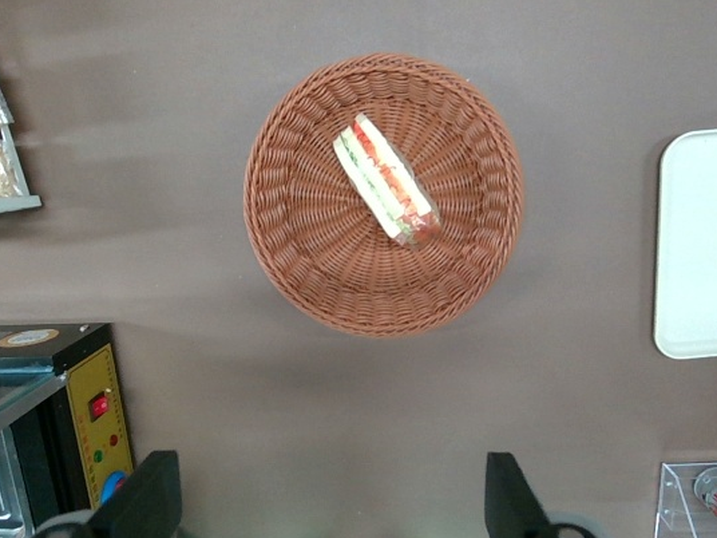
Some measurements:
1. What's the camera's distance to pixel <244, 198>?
560 millimeters
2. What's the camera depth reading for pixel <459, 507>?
682 millimeters
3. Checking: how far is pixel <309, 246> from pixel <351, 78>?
189 millimeters
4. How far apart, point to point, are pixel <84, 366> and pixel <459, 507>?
504 millimeters
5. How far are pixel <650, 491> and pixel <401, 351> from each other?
387 millimeters
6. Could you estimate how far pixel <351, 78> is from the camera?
538 millimeters
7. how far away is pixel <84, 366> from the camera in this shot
594 millimeters
